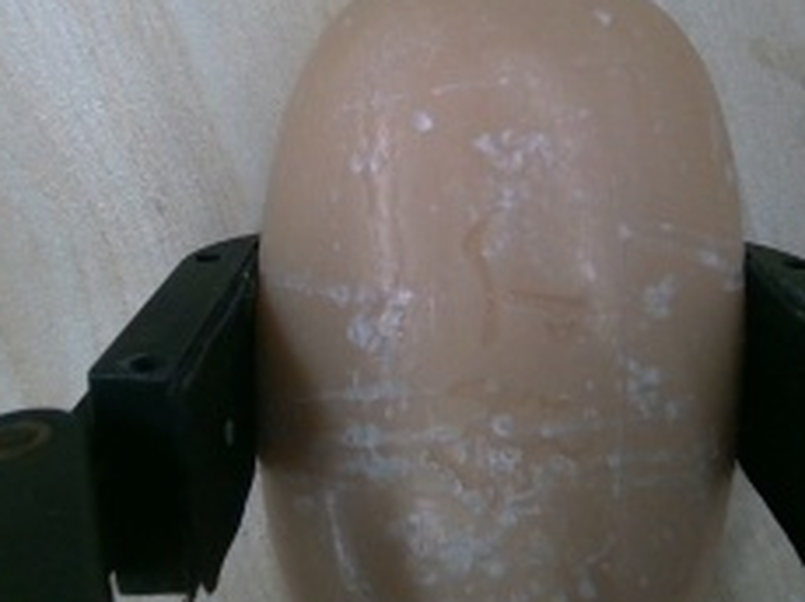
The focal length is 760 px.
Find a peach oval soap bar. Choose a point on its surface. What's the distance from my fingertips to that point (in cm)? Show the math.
Where the fingertips would meet: at (475, 274), depth ~ 11.2 cm
Peach oval soap bar: at (502, 302), depth ~ 7.2 cm
Forward = object depth - fingertip depth = 7.2 - 11.2 = -4.0 cm
Right of the fingertips ~ -0.1 cm
Down from the fingertips ~ 0.0 cm
Straight-line distance = sqrt(forward**2 + right**2 + down**2) = sqrt((-4.0)**2 + (-0.1)**2 + 0.0**2) = 4.0 cm
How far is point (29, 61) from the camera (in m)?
0.107
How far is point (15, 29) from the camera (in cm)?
10.7
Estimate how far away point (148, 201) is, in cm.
10.8
